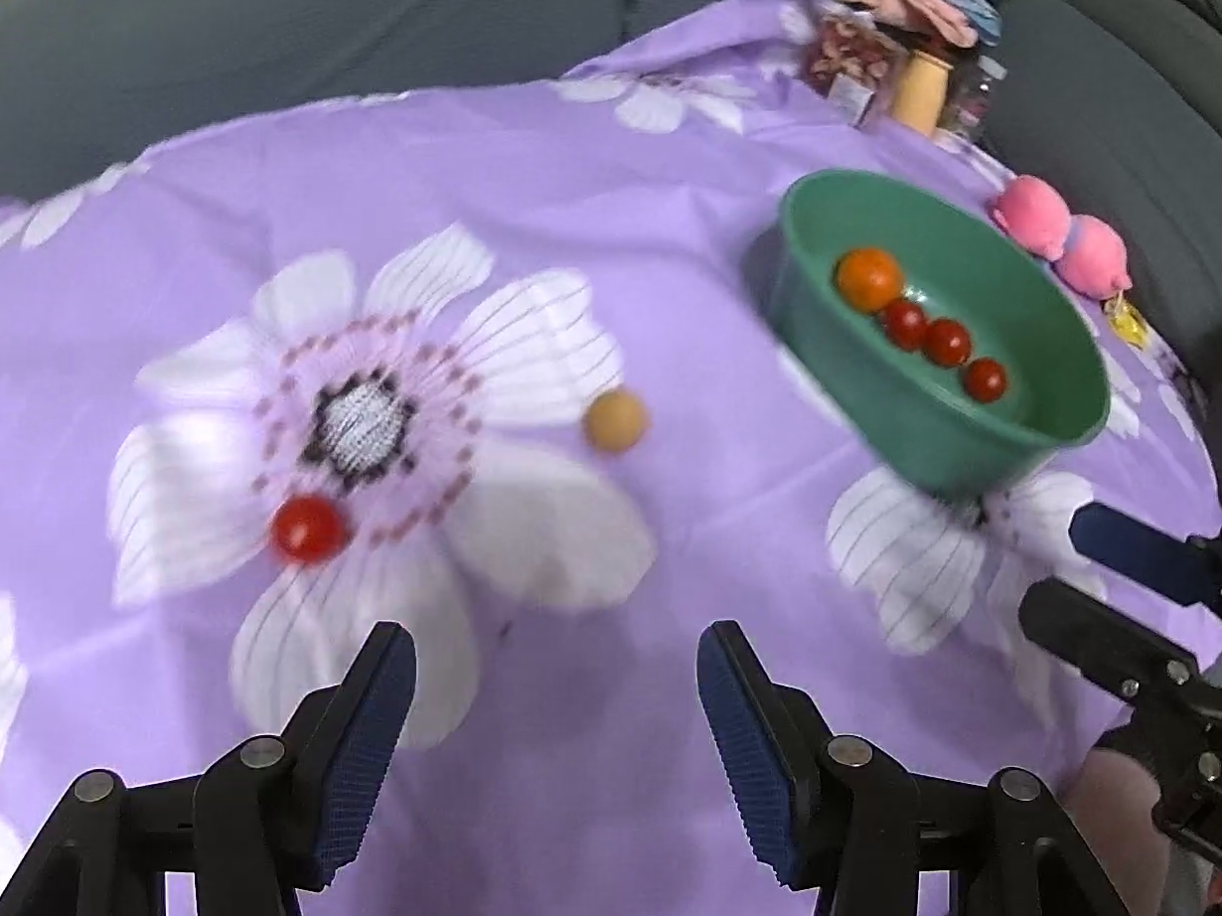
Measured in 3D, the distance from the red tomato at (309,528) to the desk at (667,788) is 15.3cm.
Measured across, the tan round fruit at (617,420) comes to 2.8cm.
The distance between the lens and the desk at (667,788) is 18.0cm.
